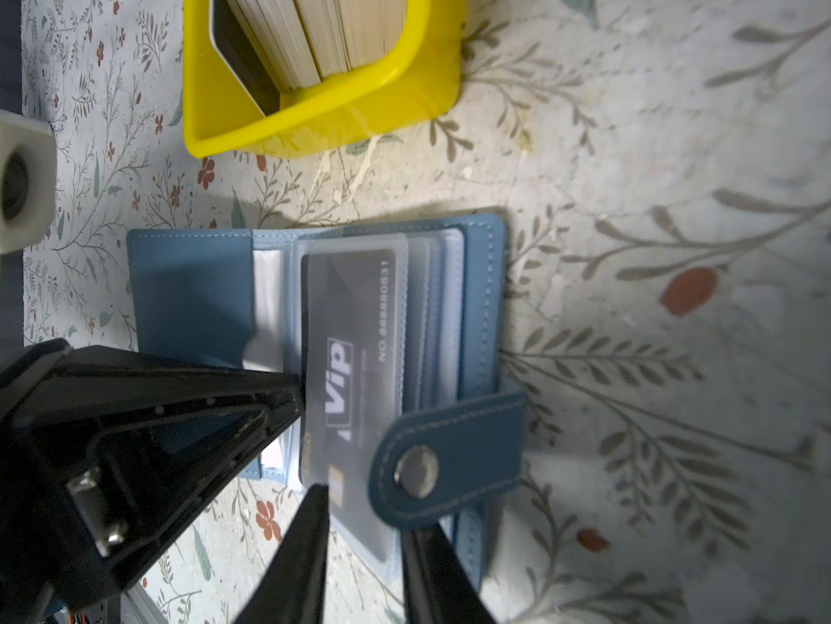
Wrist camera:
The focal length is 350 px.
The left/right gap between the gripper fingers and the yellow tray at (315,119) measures 1.5 cm left.
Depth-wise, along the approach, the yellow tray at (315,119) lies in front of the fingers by 4.4 cm.
